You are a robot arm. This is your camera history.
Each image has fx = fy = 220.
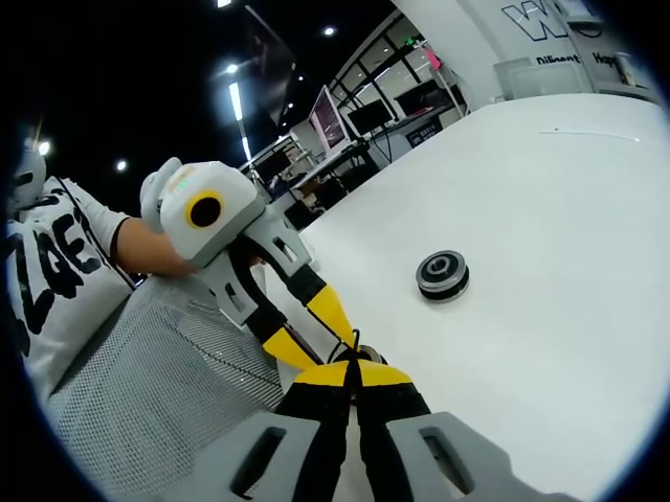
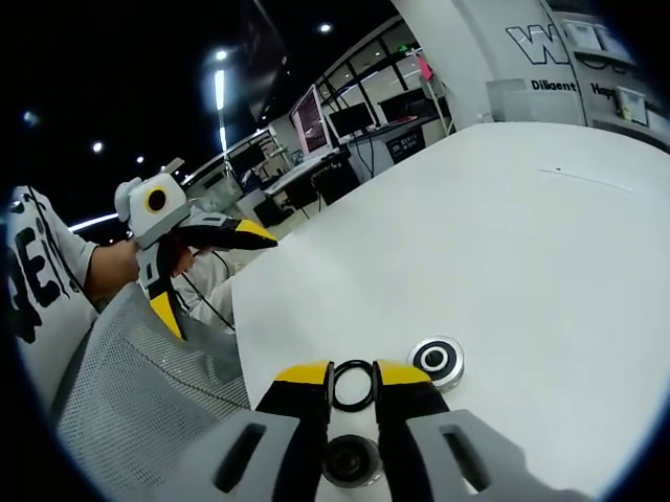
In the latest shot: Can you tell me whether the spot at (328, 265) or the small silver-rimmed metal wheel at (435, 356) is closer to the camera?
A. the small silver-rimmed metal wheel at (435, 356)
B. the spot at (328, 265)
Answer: A.
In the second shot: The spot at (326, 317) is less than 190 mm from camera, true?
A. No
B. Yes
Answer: A.
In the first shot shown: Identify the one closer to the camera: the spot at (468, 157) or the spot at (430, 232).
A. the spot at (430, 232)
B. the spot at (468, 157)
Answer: A.
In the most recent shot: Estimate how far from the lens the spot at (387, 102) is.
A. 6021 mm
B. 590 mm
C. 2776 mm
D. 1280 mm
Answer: C.
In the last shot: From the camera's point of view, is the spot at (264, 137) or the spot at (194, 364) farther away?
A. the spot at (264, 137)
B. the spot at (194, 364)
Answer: A.
